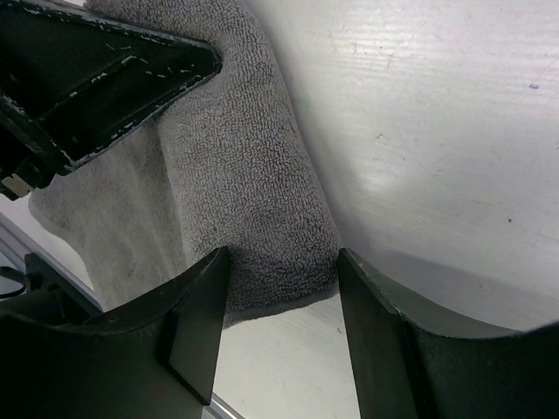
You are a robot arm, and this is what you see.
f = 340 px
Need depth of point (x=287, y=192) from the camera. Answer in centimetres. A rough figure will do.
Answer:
approximately 15 centimetres
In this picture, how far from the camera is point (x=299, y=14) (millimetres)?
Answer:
approximately 165 millimetres
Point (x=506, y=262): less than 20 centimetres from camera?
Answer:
yes
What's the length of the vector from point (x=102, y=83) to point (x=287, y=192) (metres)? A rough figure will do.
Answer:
approximately 0.09 metres
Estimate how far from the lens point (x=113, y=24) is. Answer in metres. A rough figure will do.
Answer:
approximately 0.14 metres
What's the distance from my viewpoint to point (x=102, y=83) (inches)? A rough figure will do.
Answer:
approximately 6 inches
